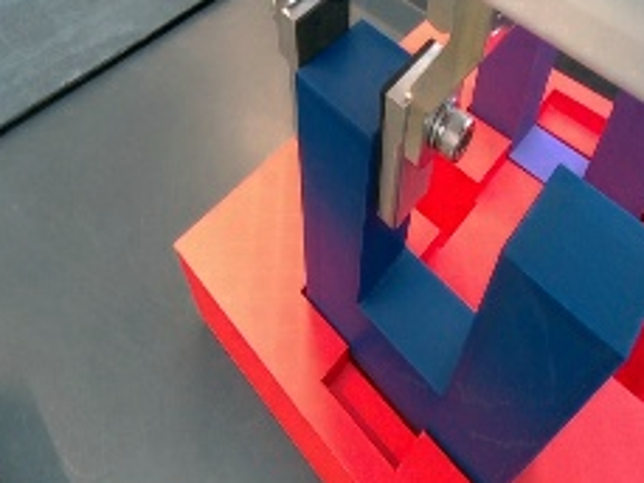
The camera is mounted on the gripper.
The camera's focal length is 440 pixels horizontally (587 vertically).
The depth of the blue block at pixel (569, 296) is 10.3 centimeters.
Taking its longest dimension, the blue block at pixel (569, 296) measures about 9.1 centimeters.
